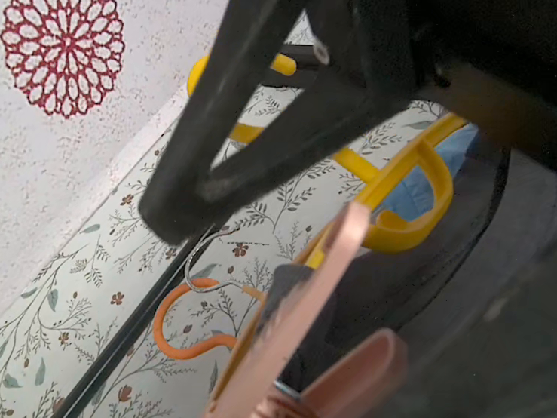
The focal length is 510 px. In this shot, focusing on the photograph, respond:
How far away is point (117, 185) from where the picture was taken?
655 mm

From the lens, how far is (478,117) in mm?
127

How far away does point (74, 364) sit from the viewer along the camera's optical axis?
47.6 cm

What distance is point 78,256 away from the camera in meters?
0.582

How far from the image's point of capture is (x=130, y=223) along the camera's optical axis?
1.929ft

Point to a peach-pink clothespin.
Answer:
[267,366]

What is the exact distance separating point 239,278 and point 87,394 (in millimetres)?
171

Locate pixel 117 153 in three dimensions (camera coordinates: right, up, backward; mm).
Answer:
(-219, 70, -656)

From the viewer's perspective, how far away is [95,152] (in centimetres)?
62.8

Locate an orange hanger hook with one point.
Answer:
(159, 336)

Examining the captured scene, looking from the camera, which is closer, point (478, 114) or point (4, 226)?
point (478, 114)

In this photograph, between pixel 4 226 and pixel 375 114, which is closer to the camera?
pixel 375 114

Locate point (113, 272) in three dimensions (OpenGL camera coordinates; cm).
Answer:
(-18.8, -6.7, -54.4)

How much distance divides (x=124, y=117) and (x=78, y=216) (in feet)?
0.452

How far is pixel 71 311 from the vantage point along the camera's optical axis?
0.524 m

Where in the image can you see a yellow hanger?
[403,189]

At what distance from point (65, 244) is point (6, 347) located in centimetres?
14.8

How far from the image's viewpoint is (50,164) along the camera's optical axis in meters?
0.584

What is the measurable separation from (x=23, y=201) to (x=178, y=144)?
1.770ft
